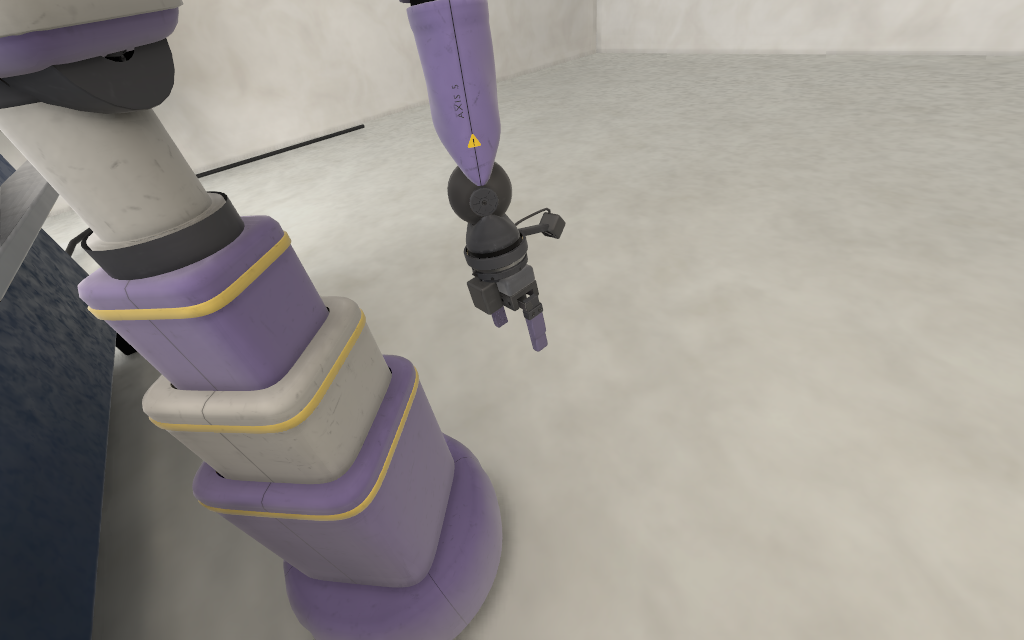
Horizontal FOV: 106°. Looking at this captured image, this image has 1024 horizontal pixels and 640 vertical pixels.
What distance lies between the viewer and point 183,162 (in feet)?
1.15

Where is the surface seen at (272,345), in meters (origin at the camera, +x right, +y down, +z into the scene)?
(-0.254, 0.027, 0.411)

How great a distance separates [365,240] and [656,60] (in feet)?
15.65

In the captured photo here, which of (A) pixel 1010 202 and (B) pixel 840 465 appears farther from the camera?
(A) pixel 1010 202

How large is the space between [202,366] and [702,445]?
41.08 inches

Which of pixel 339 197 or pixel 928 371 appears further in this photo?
pixel 339 197

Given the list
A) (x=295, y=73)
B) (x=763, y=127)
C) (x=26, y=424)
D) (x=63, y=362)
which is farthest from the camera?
(x=295, y=73)

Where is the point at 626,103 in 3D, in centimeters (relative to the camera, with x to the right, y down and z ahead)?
(105.4, -199.3, 356.3)

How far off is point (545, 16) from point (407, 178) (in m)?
4.05

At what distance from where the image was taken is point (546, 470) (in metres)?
1.00

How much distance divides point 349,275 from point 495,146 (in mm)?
1719

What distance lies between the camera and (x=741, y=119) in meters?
2.83

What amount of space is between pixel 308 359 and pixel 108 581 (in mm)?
1067

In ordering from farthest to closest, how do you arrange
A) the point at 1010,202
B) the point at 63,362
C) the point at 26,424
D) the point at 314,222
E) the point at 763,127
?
1. the point at 763,127
2. the point at 314,222
3. the point at 1010,202
4. the point at 63,362
5. the point at 26,424

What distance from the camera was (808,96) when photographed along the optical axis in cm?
302.4

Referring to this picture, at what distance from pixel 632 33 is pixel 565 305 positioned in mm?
5743

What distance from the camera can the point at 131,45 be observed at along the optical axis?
28.1 cm

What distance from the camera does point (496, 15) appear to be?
4.79 metres

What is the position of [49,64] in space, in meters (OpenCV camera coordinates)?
(-0.287, -0.159, 0.240)

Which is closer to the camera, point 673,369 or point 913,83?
point 673,369

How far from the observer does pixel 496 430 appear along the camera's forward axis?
3.646 ft

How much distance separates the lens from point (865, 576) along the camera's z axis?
29.66 inches

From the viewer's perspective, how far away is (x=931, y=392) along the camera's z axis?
3.360 ft
